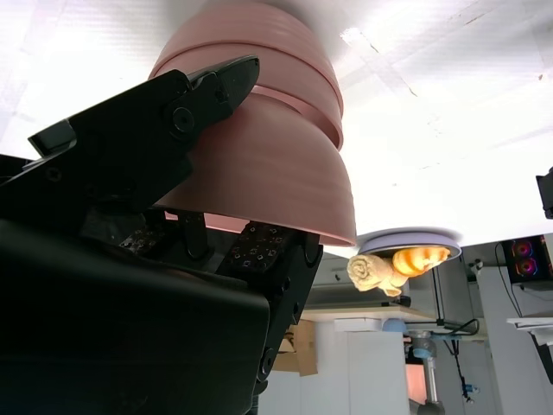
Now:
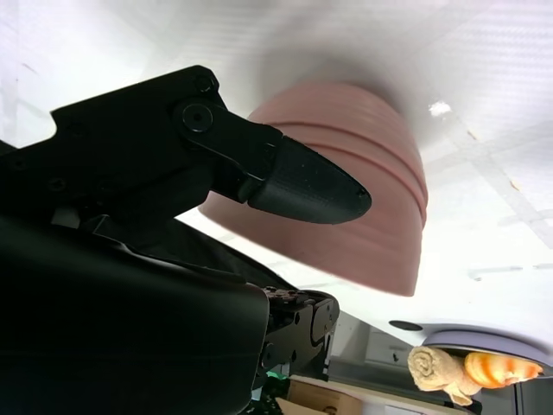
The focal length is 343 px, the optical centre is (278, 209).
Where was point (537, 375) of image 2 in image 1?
[446, 257]
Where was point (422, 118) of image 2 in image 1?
[332, 35]
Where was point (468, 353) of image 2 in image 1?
[394, 252]
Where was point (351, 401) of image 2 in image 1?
[304, 324]
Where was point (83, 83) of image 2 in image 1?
out of view
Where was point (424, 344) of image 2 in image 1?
[359, 253]
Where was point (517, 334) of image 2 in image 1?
[429, 227]
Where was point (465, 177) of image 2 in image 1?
[373, 89]
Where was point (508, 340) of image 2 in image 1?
[424, 233]
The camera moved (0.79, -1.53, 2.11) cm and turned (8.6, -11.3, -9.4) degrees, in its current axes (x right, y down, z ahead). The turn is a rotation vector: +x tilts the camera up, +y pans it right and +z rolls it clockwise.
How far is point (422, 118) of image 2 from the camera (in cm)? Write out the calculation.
Match in image 1: (332, 35)
Lens distortion: small
Without the rotation = (332, 35) rotated by (-8.6, 11.3, 9.4) degrees = (423, 104)
Shift in y = 104 - 118 = -14 px
Pixels from centre = 104 - 209 = -105 px
Depth = (focal length * move down - pixels from centre * move ahead) / shift = (343 * (-1.53) - (-105) * 2.11) / (-14) = (-524.79 - (-221.55)) / (-14) = -303.24 / (-14) = 21.7 cm
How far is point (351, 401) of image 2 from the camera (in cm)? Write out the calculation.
Match in image 1: (304, 324)
Lens distortion: small
Without the rotation = (304, 324) rotated by (-8.6, 11.3, 9.4) degrees = (352, 398)
Shift in y = 398 - 401 = -3 px, too small to triangulate
Estimated depth: about 177.1 cm
